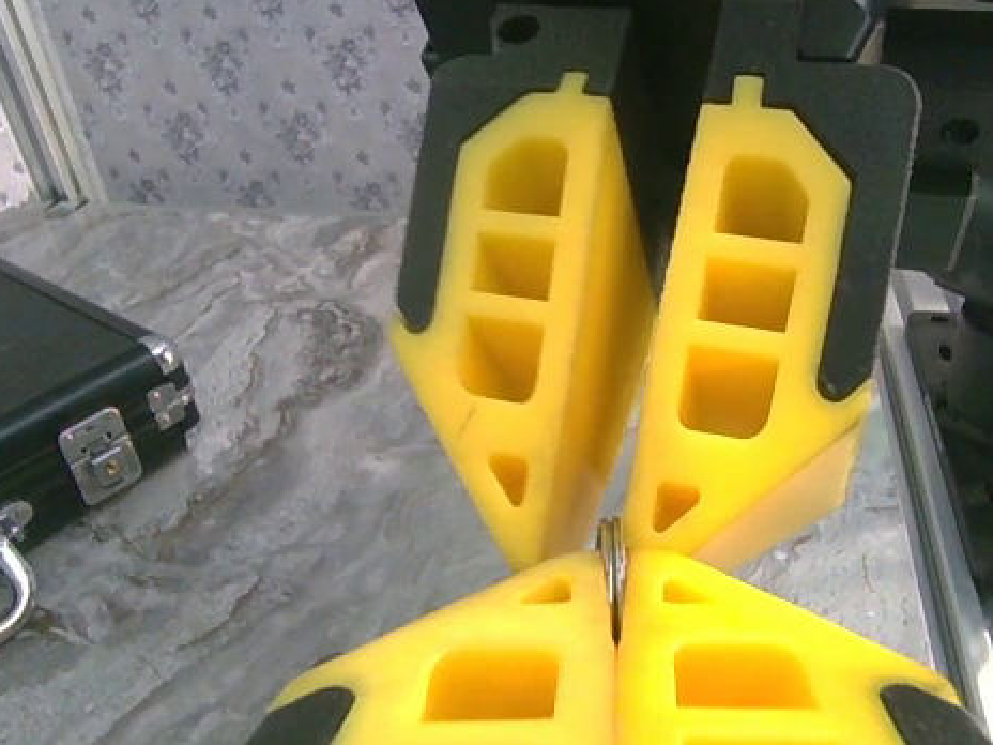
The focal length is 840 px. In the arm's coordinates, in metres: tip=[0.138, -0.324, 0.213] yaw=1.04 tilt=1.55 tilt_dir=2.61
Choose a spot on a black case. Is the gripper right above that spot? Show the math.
Black case: at (16, 360)
Going straight down, the gripper lands: below the image
Offset right in the image ≈ -0.281 m
Offset up in the image ≈ 0.259 m
Image right, in the arm's axes = (cos(yaw), sin(yaw)) = (cos(1.04), sin(1.04)) = (0.506, 0.862)
Image up, in the arm's axes = (-sin(yaw), cos(yaw)) = (-0.862, 0.506)
Move = offset right × image right + offset up × image up = -0.281 × (0.506, 0.862) + 0.259 × (-0.862, 0.506) = (-0.365, -0.111) m
Goal = tip + move = (0.138, -0.324) + (-0.365, -0.111) = (-0.227, -0.435) m
Distance to move = √((-0.365)² + (-0.111)²) = 0.382 m
Lined up (within 0.02 m)? 0.382 ≥ 0.02, so no
